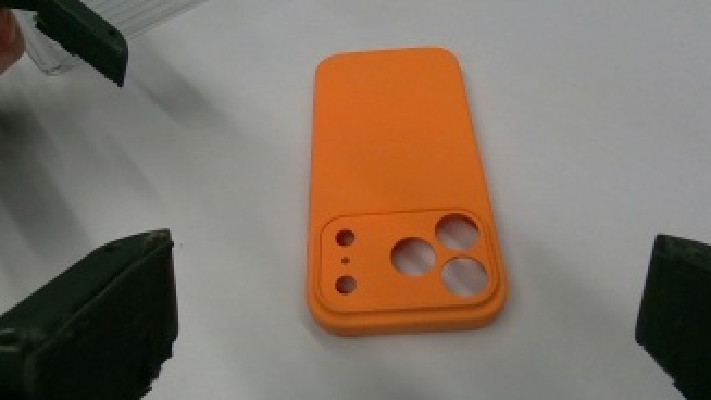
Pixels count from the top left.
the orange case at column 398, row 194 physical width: 7 centimetres
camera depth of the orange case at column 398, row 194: 20 centimetres
